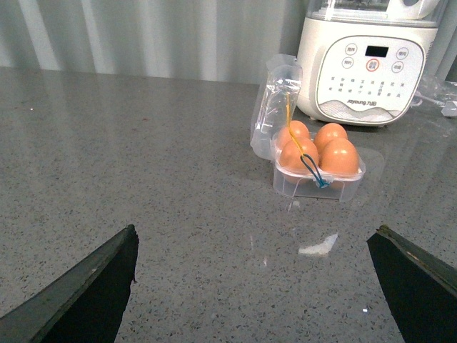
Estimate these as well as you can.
(1) Tell me the along-axis distance from the gripper's tips to the egg at (338,160). I need it in centimetres. Return JSON.
Solution: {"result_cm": 19.7}
(2) L/R offset to the egg at (338,160) from the tips? I need it in centimetres. Return JSON. Use signs: + is right.
Solution: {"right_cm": 11.1}
